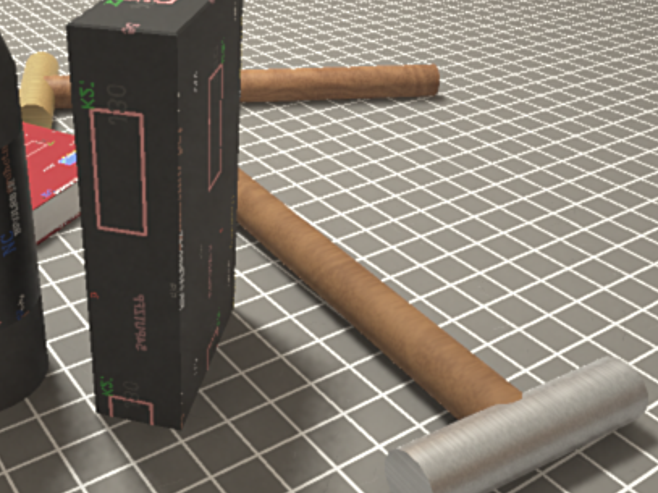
- the hammer at column 448, row 375 or the box at column 157, row 181 farther away: the hammer
- the spot at pixel column 647, row 228 distance from lens: 510 mm
- depth at the spot at pixel column 88, row 39: 252 mm
- the spot at pixel column 337, row 214-to-spot at pixel column 426, row 50 depth gap: 272 mm
- nearer to lens (the spot at pixel column 427, row 88 / the spot at pixel column 123, row 406): the spot at pixel column 123, row 406
